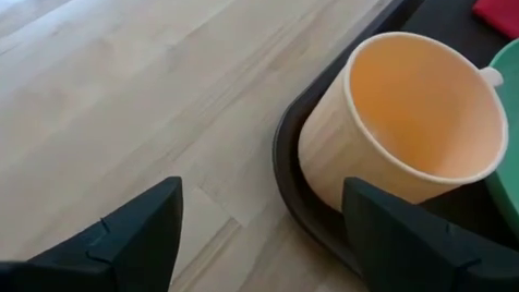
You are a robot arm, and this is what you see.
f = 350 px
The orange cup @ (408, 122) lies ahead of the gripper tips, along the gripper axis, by 12.5 cm.
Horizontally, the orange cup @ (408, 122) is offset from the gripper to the right.
